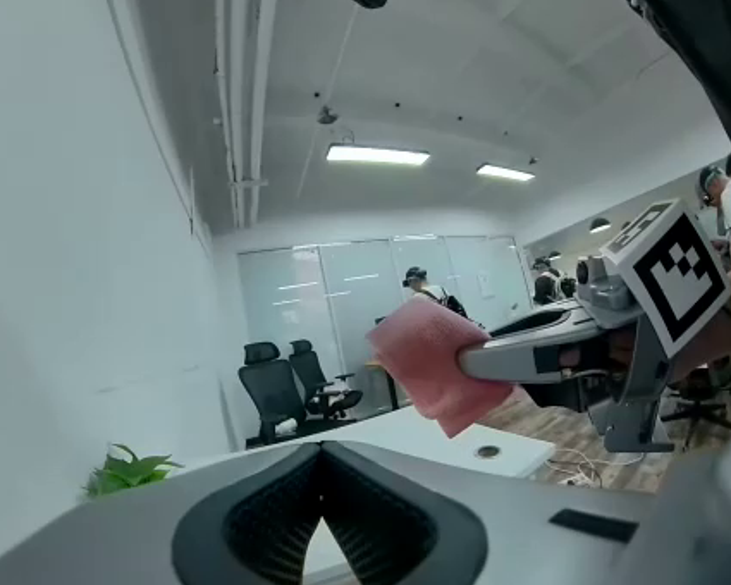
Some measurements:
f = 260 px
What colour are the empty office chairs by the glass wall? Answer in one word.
Black
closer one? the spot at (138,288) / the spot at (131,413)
The spot at (131,413) is nearer the lens.
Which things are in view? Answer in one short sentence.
There are grippers, a cloth, a white table, a plant, office chairs, ceiling lights and some people.
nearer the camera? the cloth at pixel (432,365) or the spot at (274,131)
Should be the cloth at pixel (432,365).
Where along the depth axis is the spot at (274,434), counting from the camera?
It's 1.49 m away.
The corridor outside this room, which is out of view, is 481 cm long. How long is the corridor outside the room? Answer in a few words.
481 cm long
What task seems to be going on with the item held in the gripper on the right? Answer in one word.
Cleaning
